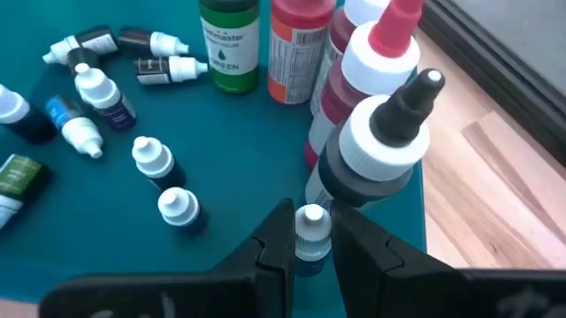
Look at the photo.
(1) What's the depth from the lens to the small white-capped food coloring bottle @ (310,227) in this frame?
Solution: 9.8cm
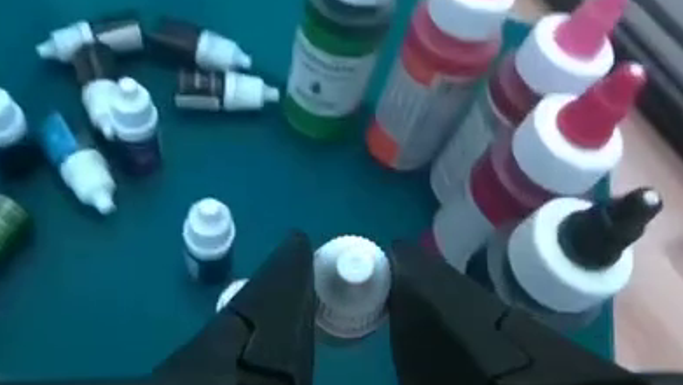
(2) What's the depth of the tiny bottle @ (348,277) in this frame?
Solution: 9.7cm
